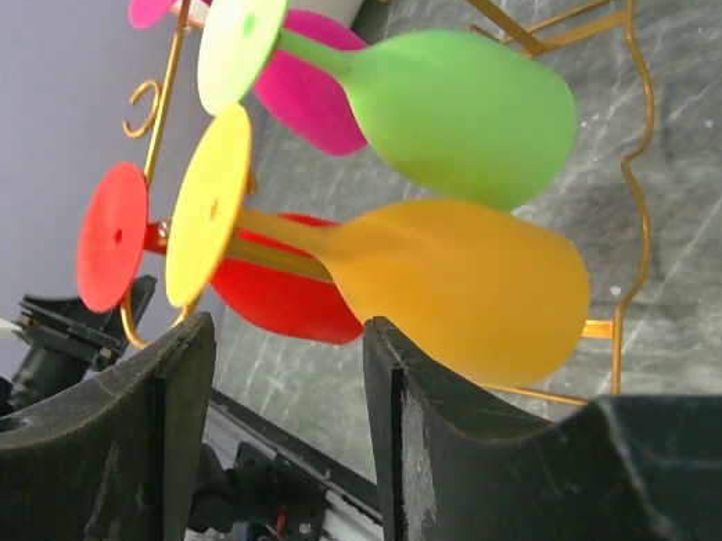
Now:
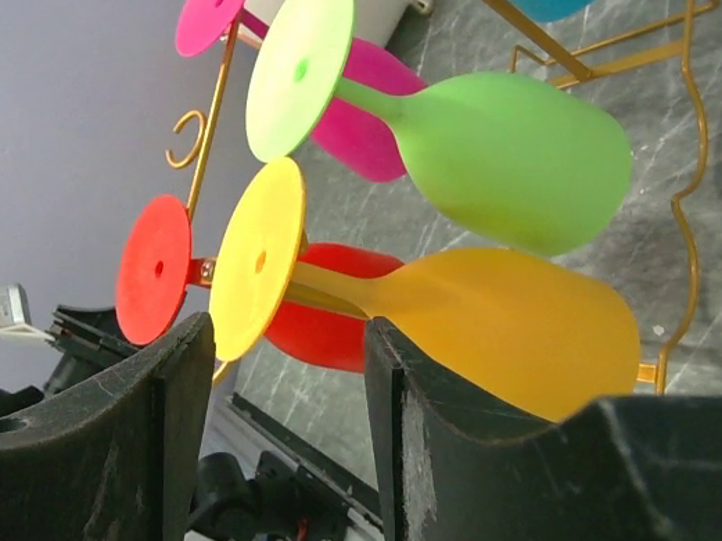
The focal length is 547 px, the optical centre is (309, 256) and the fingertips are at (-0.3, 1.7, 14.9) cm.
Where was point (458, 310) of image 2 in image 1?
[412, 253]
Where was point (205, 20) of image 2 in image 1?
out of view
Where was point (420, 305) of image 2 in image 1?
[376, 252]
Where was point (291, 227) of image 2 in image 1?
[239, 167]
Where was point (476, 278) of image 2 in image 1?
[429, 223]
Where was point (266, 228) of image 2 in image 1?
[218, 176]
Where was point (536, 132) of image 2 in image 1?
[482, 82]
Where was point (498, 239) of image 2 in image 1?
[452, 194]
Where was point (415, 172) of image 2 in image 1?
[367, 129]
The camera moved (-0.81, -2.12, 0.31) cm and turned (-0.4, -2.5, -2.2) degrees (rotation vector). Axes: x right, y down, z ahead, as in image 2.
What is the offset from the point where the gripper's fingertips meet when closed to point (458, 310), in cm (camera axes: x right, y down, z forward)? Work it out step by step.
Match in image 1: (412, 253)
Lens distortion: small
Corrected for the turn = (412, 253) rotated by (0.4, 2.5, 2.2) degrees = (437, 254)
Shift in y = 254 - 310 = -56 px
Pixels from centre = 254 - 256 = -2 px
Depth = (focal length * move down - pixels from centre * move ahead) / shift = (547 * (-2.12) - (-2) * 0.31) / (-56) = (-1159.64 - (-0.62)) / (-56) = -1159.02 / (-56) = 20.7 cm
Right of the camera = (x - centre x) * depth / focal length = (458 - 309) * 20.7 / 547 = 5.6 cm
Down from the camera = (y - centre y) * depth / focal length = (310 - 256) * 20.7 / 547 = 2.0 cm
From the fingertips = (right, down, depth) - fingertips = (5.6, 2.0, 20.7) - (-0.3, 1.7, 14.9) = (5.9, 0.3, 5.8) cm
Between the fingers? no
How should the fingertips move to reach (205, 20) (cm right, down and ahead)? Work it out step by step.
Match in image 1: out of view, so can't triangulate
Depth by eye: about 29.6 cm
Right of the camera = (x - centre x) * depth / focal length = (205 - 309) * 29.6 / 547 = -5.6 cm
Down from the camera = (y - centre y) * depth / focal length = (20 - 256) * 29.6 / 547 = -12.8 cm
From the fingertips = (right, down, depth) - fingertips = (-5.6, -12.8, 29.6) - (-0.3, 1.7, 14.9) = (-5.3, -14.5, 14.7) cm
Between the fingers? no
